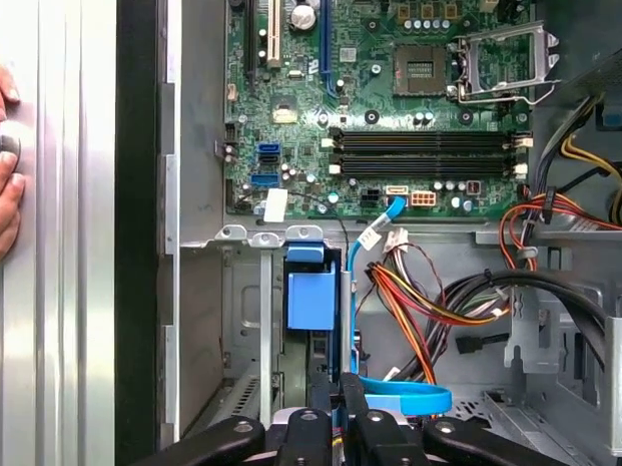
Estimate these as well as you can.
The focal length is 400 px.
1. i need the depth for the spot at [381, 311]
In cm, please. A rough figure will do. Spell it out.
thirty-three centimetres
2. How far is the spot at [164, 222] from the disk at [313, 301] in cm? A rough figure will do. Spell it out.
eight centimetres
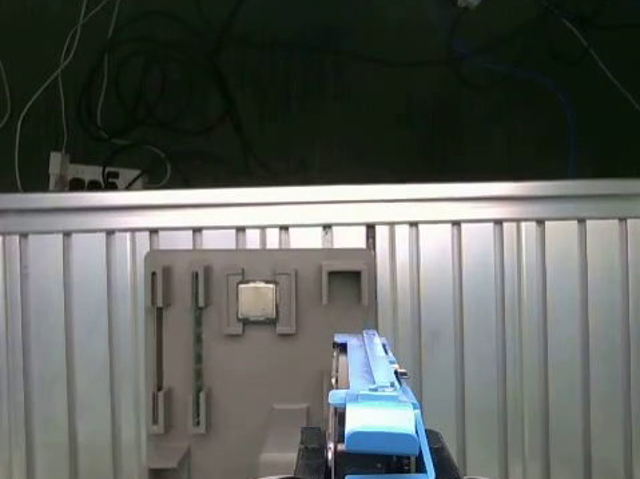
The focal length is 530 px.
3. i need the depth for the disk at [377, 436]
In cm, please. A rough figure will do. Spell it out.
thirteen centimetres
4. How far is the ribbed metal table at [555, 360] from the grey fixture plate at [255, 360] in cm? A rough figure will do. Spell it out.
twenty-eight centimetres
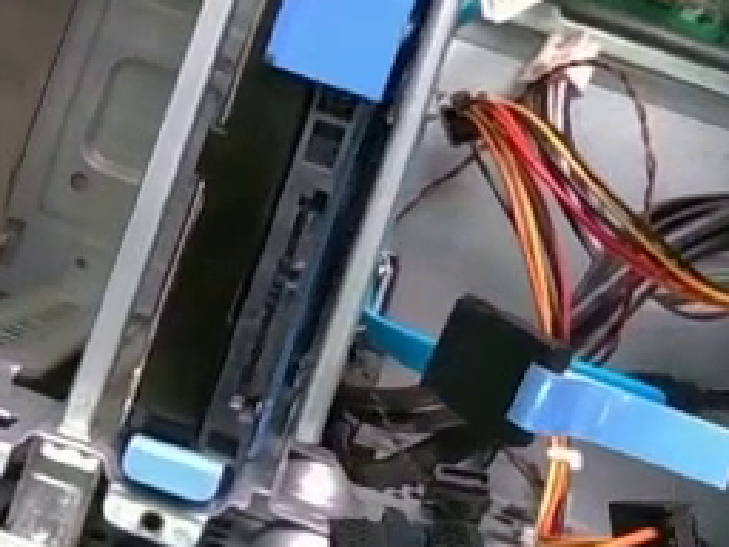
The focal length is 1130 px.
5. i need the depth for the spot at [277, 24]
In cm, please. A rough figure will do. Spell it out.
nineteen centimetres
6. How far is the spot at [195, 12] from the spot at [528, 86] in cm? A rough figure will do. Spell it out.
ten centimetres
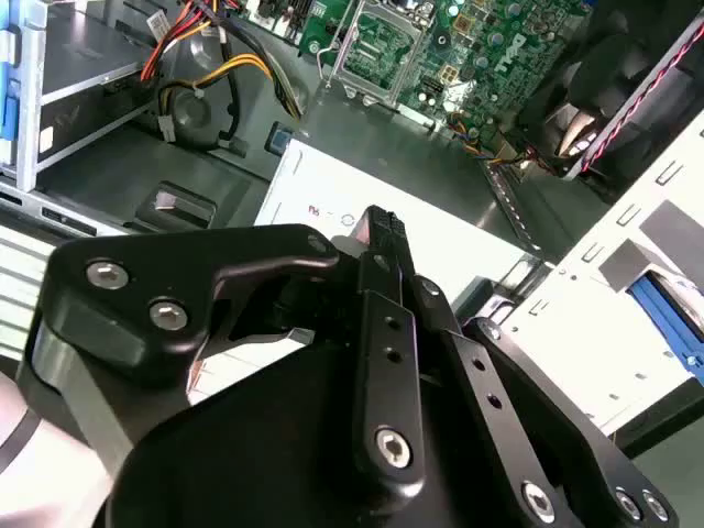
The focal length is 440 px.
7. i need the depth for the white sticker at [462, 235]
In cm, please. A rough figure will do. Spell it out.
twenty-two centimetres
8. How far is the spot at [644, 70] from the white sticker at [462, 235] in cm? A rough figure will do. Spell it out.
eleven centimetres
